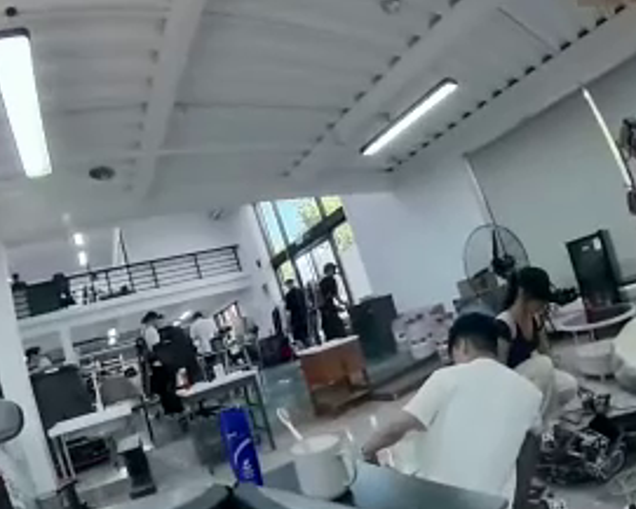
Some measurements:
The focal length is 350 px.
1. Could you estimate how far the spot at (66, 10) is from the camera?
approx. 1.38 m
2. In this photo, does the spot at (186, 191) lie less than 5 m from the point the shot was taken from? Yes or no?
yes
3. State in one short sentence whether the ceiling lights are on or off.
The ceiling lights are on.
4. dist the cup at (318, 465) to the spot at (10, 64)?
approx. 1.97 m
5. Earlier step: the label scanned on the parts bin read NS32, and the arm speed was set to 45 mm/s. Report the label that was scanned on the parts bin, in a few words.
Bin label NS32
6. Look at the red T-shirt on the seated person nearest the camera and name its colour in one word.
White
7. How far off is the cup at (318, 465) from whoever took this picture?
approx. 0.52 m
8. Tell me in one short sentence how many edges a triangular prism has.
A triangular prism has nine edges.
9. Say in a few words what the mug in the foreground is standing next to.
A tall blue package
